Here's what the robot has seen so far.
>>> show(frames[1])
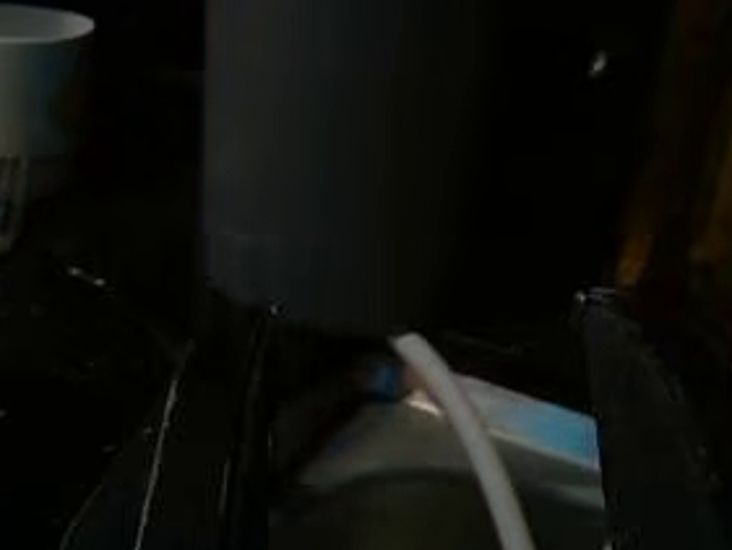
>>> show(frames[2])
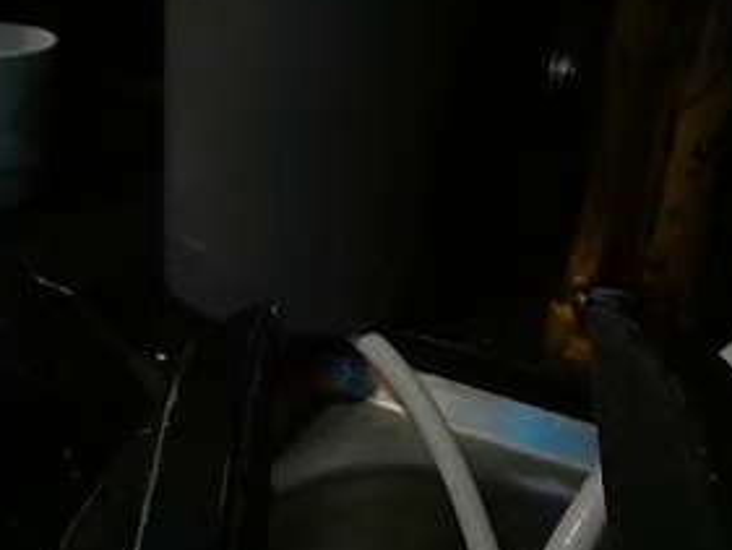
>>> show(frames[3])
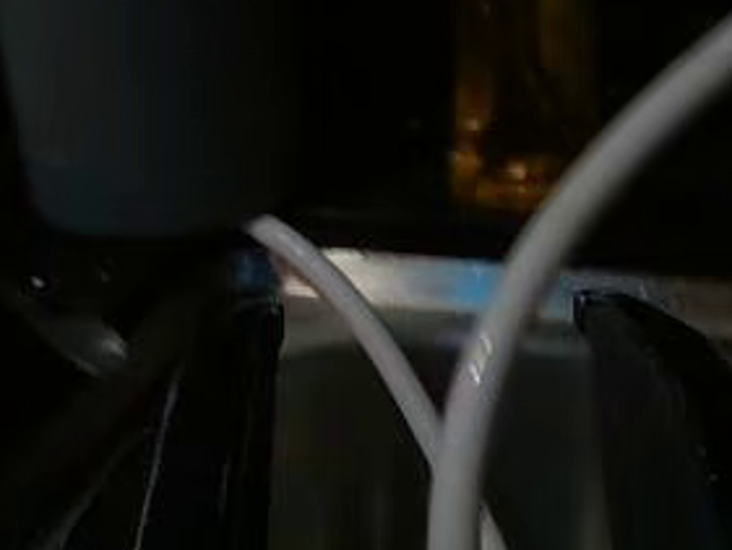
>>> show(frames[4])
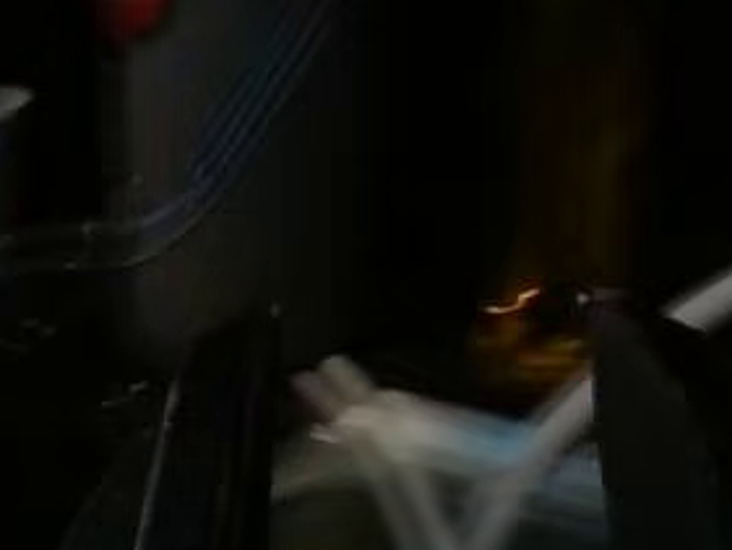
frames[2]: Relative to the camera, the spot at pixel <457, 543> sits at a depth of 16 inches.
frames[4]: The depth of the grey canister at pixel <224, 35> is 16 inches.
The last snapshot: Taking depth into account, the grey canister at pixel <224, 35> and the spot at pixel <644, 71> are 6 inches apart.
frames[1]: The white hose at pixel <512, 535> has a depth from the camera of 15 inches.
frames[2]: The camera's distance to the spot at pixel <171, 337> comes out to 16 inches.
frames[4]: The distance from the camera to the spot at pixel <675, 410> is 3 inches.
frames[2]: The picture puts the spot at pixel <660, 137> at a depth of 15 inches.
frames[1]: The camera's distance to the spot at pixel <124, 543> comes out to 3 inches.
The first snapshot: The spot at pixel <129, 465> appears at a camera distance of 3 inches.
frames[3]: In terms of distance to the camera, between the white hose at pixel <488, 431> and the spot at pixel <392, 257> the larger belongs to the spot at pixel <392, 257>.
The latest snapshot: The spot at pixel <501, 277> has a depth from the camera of 18 inches.
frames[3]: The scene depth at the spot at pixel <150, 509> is 3 inches.
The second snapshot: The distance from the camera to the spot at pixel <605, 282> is 16 inches.
